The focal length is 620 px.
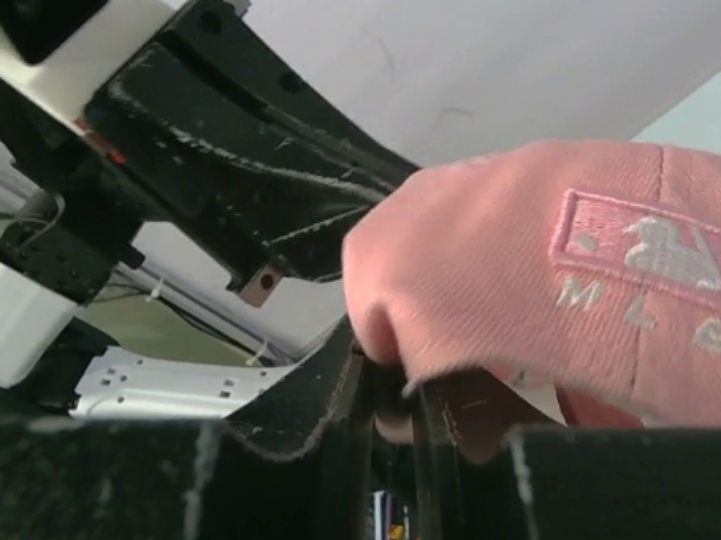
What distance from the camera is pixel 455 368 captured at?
99 mm

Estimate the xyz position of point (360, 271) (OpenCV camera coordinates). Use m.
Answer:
(0.000, 0.000, 0.127)

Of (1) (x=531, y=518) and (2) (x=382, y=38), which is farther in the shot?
(2) (x=382, y=38)

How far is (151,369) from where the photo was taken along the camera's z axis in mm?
500

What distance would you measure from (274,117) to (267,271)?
63 millimetres

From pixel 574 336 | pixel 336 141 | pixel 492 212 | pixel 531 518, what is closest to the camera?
pixel 531 518

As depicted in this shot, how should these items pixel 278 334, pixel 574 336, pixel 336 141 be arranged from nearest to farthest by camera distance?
pixel 574 336 → pixel 336 141 → pixel 278 334

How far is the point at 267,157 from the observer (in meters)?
0.202

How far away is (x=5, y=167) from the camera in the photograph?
0.698 m

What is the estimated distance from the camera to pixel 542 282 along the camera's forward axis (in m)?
0.116

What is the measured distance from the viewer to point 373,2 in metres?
0.585

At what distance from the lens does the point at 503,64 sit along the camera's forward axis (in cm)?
62.0

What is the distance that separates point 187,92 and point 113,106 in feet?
0.077

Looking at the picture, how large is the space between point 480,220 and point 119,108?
5.11 inches

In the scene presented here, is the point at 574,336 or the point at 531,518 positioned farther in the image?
the point at 574,336

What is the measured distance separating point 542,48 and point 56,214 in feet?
1.598

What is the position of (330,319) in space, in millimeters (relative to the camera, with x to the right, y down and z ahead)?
(-39, 65, 840)

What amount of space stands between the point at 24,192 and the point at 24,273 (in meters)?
0.438

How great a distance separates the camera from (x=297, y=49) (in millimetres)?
619

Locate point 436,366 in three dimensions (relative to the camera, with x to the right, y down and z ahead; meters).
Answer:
(0.012, 0.015, 0.100)

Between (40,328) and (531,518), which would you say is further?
(40,328)

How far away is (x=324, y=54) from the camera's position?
62.1 cm

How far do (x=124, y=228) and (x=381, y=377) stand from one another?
246mm
